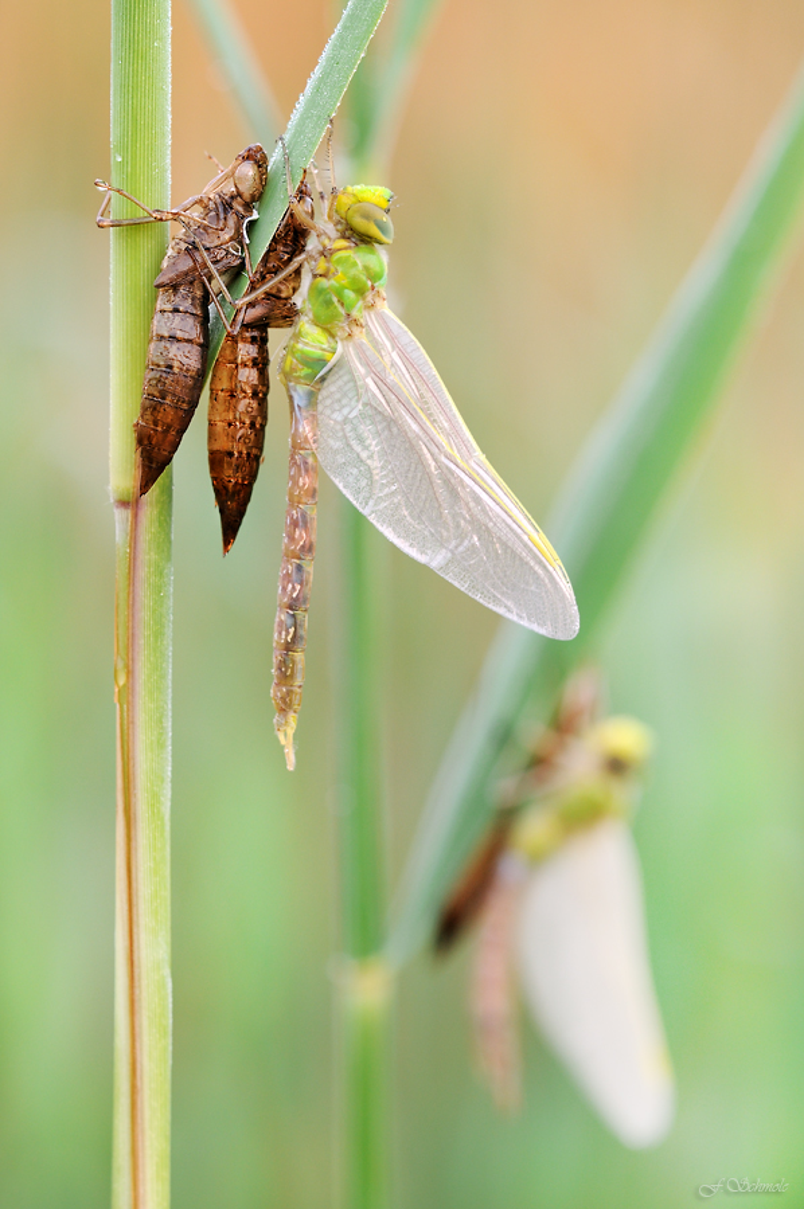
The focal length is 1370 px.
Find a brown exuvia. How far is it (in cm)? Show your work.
Location: (190, 300)
Edge pixels: (139, 493), (249, 147)
Apparent span = sqrt((249 - 139)^2 + (493 - 147)^2) = 363 px
True span ≈ 4.8 cm
Distance from the camera = focal length * true span / apparent span = 1370 * 4.8 / 363 = 18.1 cm
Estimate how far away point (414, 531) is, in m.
0.22
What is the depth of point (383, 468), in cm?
22.2
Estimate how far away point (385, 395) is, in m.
0.22
